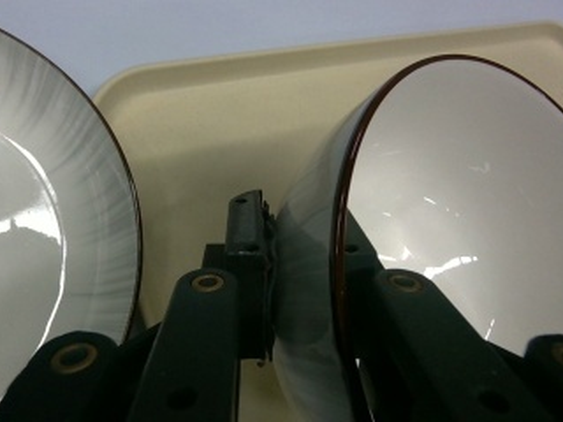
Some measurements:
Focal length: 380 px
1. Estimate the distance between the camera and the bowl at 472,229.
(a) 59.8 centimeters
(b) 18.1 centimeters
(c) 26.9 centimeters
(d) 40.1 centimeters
b
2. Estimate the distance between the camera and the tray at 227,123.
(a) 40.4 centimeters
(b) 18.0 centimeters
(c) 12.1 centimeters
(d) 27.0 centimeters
b
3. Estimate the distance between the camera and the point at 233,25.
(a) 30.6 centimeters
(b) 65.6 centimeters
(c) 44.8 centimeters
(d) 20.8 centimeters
d
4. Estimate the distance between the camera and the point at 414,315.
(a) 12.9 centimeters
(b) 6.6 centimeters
b
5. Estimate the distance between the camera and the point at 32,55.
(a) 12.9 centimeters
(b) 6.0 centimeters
a
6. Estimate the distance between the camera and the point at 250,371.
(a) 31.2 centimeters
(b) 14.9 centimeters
b
